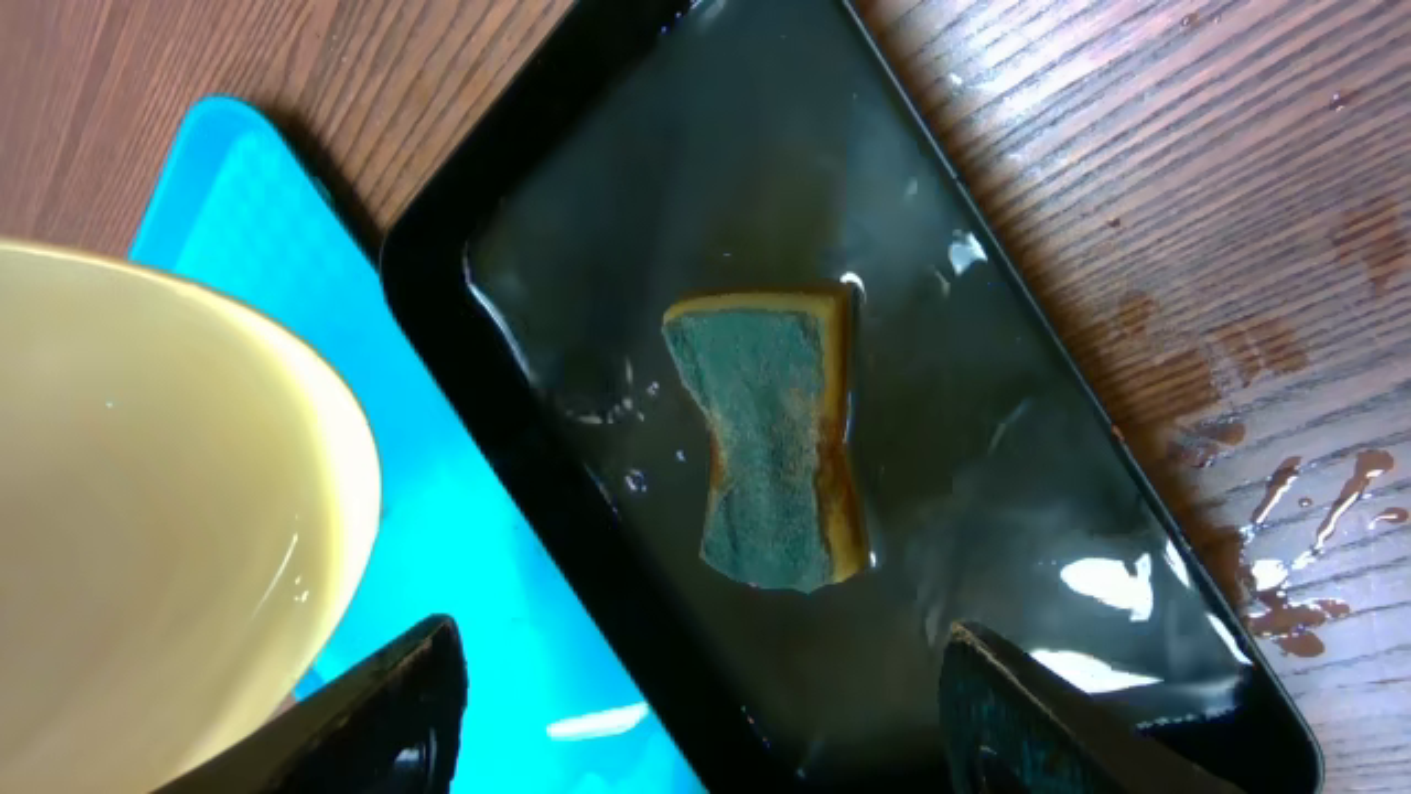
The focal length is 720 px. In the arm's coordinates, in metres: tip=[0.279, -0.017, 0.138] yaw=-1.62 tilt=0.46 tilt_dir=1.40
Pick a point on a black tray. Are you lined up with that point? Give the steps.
Black tray: pixel (1037, 442)
Going straight down, the gripper lands at: (913, 355)
Error right in the picture ≈ 0.037 m
Error up in the picture ≈ -0.020 m
Picture right, in the arm's axes = (cos(yaw), sin(yaw)) = (cos(-1.62), sin(-1.62)) = (-0.049, -0.999)
Picture up, in the arm's axes = (-sin(yaw), cos(yaw)) = (0.999, -0.049)
Move = error right * picture right + error up * picture up = 0.037 * (-0.049, -0.999) + (-0.020) * (0.999, -0.049) = (-0.022, -0.036) m
Target = tip + move = (0.279, -0.017) + (-0.022, -0.036) = (0.257, -0.053) m
Length of the move = sqrt((-0.022)^2 + (-0.036)^2) = 0.042 m
Lined up (within 0.02 m)? 0.042 >= 0.02, so no
